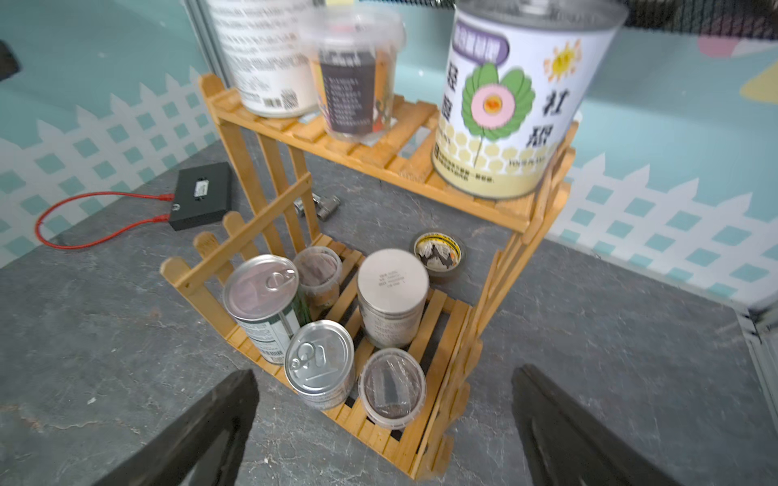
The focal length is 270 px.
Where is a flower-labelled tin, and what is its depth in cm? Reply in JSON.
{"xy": [260, 296], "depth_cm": 28.1}
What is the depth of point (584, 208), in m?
0.512
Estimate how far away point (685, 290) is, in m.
0.466
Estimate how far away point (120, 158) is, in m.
0.601
